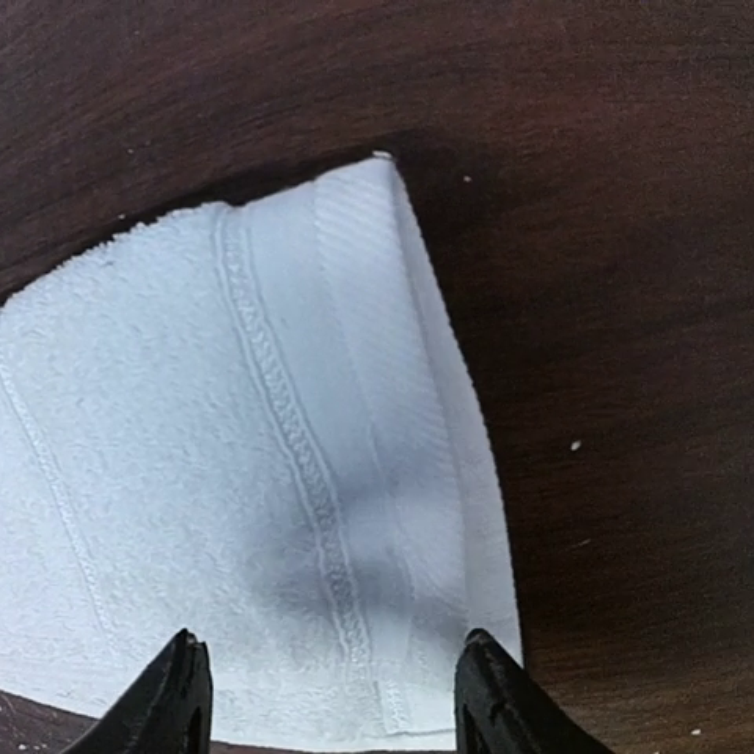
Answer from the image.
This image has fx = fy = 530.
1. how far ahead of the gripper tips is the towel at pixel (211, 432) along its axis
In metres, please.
0.028
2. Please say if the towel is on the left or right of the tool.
left
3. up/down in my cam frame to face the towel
up
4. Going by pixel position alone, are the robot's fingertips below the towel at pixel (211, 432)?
yes
